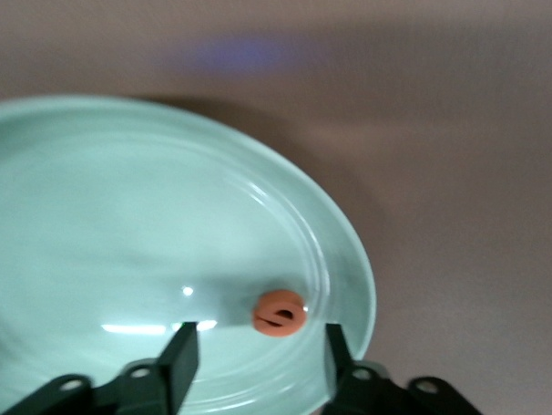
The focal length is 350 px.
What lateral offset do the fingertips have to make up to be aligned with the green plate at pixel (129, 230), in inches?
left: 2.2

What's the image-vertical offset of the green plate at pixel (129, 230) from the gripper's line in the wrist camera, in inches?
up: 2.1

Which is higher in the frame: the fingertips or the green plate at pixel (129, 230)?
the green plate at pixel (129, 230)

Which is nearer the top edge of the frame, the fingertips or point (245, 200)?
point (245, 200)

